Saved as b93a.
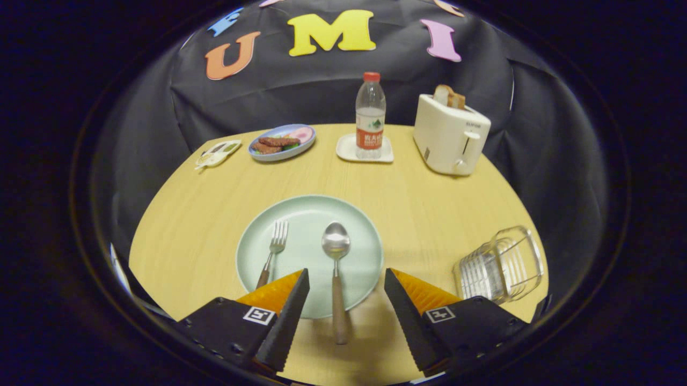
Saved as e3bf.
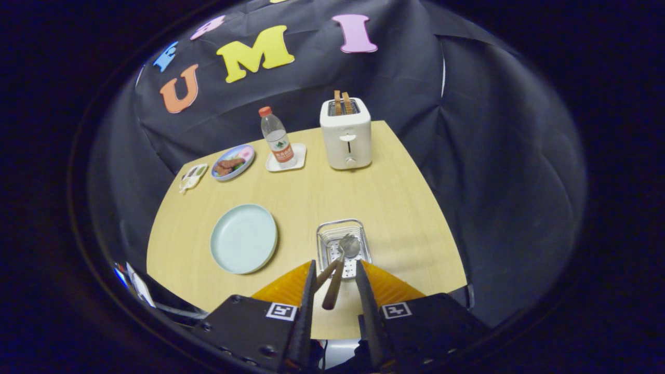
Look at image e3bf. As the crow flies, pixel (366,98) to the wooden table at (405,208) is 632 mm.
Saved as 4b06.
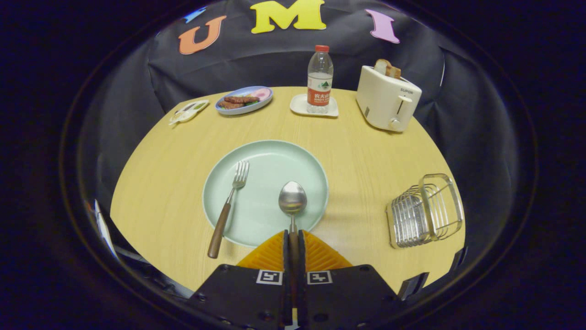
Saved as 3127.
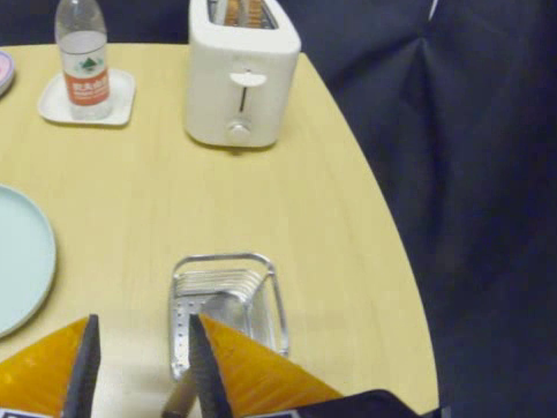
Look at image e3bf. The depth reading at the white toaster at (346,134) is 367 mm.
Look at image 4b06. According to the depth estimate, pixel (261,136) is 343 mm from the camera.
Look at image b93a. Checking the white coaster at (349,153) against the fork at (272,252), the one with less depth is the fork.
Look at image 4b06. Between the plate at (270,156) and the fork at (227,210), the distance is 147 mm.
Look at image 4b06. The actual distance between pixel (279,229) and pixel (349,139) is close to 267 mm.
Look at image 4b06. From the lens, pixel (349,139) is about 326 mm away.
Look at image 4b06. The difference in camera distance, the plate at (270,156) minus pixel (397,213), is 113 mm.
